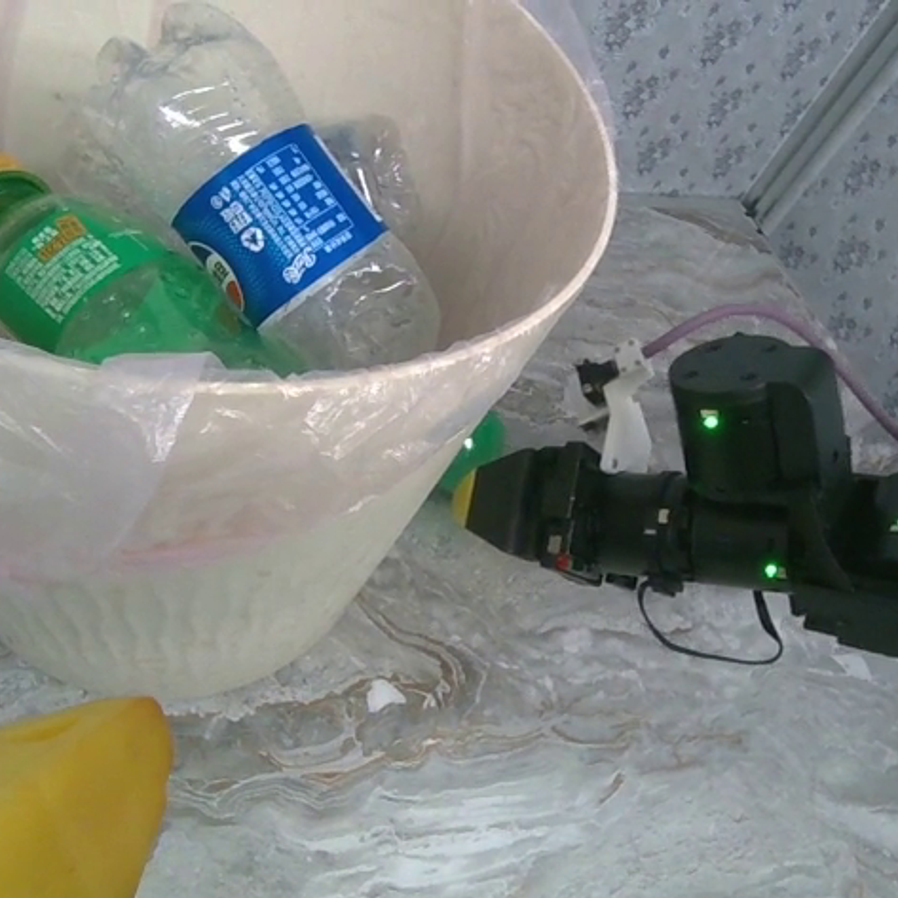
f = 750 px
> To group a napkin with the blue label near 280,217, which side of the photo, left or right, should it be placed on?
Left
> Suppose a half-photo thumbnail must include the part of the bin near 162,530. Which half, left or right, should it show?
Left
> To get the green bottle near 86,285 sliding away from the blue label near 280,217, which side of it do I hit, left or right, camera view?
Right
> If I poke the bin near 162,530 on its left side, will it slide toward the centre of the photo?
Yes
